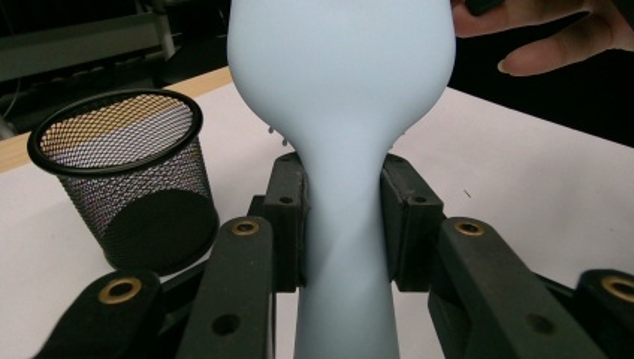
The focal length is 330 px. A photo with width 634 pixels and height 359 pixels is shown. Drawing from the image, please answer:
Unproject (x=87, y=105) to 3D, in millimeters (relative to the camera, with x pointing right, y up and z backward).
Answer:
(-143, 46, -201)

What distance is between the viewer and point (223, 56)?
3.470 ft

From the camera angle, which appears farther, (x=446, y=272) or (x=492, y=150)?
(x=492, y=150)

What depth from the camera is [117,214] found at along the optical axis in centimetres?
17.9

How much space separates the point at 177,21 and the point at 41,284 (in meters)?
1.988

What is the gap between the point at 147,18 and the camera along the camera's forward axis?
1.488 metres

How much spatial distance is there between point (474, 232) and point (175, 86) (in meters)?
0.494

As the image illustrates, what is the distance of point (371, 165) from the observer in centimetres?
9.8

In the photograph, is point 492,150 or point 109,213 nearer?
point 109,213

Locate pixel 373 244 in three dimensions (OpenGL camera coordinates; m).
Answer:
(0.016, -0.018, -0.093)

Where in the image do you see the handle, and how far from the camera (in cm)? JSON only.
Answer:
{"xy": [344, 247], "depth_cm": 9.1}

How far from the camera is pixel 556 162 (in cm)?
34.7

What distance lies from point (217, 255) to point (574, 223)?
329 mm

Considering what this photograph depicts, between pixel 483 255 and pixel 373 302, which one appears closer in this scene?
pixel 483 255

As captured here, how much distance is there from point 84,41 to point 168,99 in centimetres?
152.4

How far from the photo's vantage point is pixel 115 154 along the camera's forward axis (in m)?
0.212

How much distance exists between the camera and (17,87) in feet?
5.035

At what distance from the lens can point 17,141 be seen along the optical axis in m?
0.360
